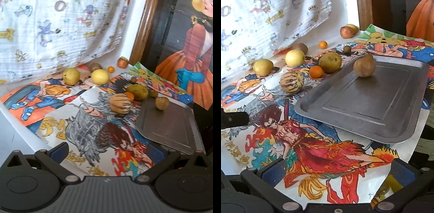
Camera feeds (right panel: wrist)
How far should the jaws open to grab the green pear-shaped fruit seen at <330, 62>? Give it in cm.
about 5 cm
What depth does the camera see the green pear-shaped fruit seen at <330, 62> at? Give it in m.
about 0.36 m
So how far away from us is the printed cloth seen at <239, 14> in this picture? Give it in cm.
about 33 cm
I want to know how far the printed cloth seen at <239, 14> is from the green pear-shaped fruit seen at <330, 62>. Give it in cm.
about 32 cm
